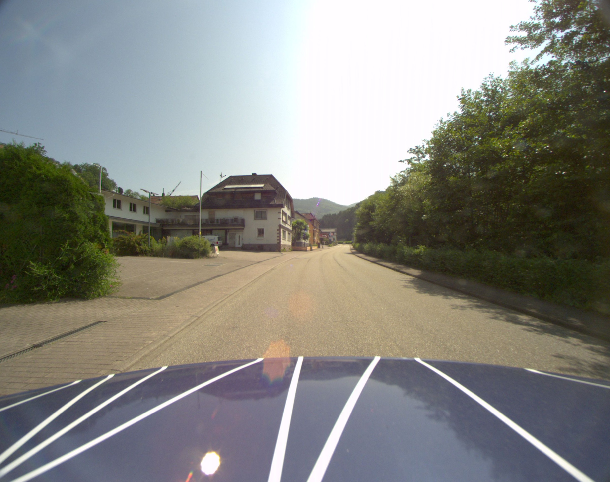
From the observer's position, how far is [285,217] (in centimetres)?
3622

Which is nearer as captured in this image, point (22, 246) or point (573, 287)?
point (573, 287)

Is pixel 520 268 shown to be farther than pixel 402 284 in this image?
No

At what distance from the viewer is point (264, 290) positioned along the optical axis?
797 centimetres

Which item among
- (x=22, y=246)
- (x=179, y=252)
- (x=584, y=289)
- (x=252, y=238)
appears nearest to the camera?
(x=584, y=289)

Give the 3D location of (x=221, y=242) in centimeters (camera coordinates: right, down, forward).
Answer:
(-1142, 27, 3075)

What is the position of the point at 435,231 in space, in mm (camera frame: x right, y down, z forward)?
(9088, -636, 16021)

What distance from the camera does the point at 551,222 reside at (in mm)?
7127

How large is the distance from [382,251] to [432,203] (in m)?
8.52

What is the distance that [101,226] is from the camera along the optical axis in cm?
653

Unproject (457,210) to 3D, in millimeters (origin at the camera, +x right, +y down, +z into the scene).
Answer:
(8394, -1650, 12658)

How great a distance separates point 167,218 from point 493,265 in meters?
36.5

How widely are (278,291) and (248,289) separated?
49.9 inches

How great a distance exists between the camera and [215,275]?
419 inches

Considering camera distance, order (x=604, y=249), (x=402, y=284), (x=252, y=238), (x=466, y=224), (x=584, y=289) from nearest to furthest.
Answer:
(x=584, y=289) < (x=604, y=249) < (x=402, y=284) < (x=466, y=224) < (x=252, y=238)

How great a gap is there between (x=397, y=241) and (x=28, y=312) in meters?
27.0

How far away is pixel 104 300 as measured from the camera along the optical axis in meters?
5.81

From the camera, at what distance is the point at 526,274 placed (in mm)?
6325

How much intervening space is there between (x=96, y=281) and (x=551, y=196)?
13231 mm

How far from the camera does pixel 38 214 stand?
5451 millimetres

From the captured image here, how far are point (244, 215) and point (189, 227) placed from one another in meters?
8.09

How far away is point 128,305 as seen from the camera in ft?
18.7
